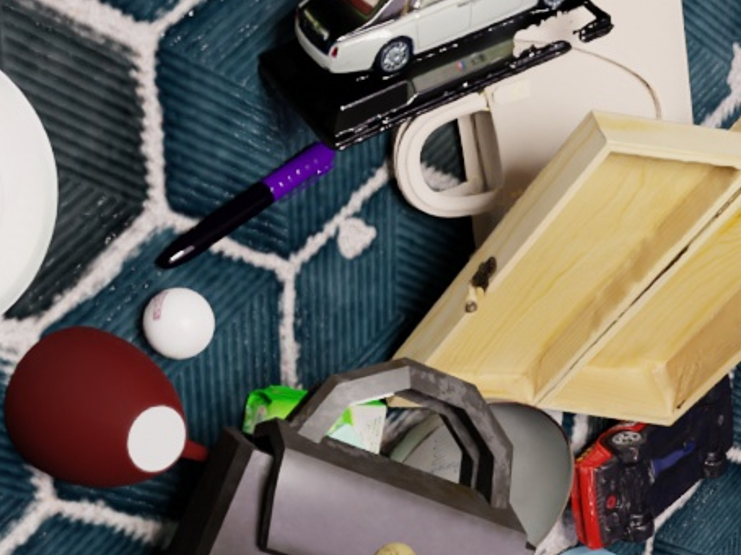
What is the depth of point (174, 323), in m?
0.828
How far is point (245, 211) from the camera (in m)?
0.865
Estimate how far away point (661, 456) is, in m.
1.107
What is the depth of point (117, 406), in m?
0.775
